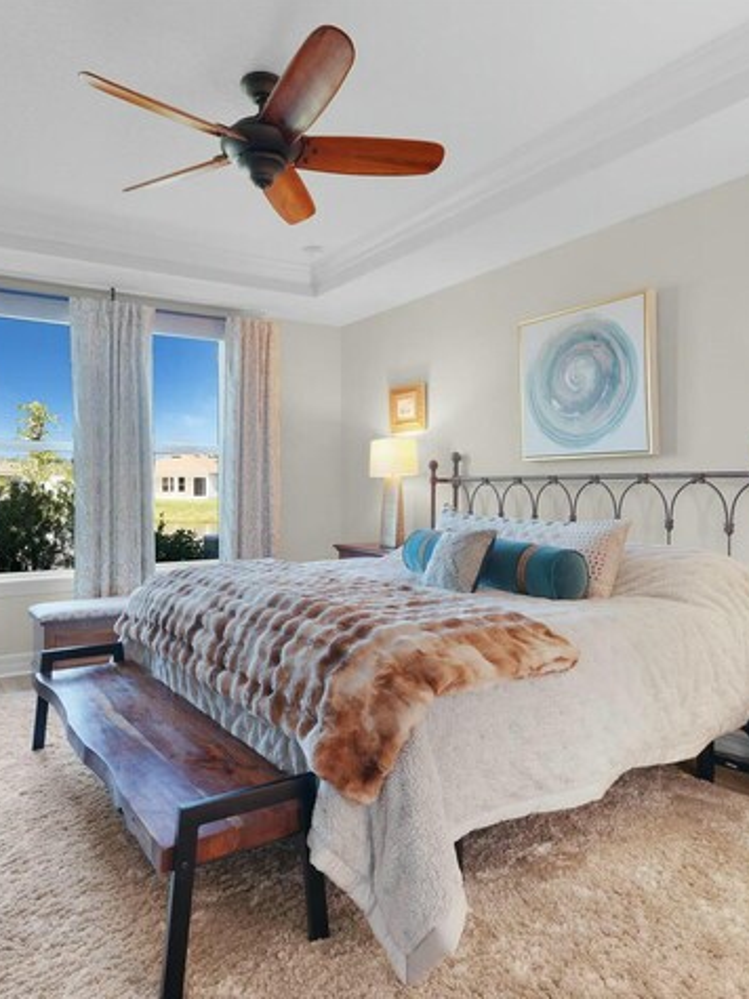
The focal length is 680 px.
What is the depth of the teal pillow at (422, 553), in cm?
356.1
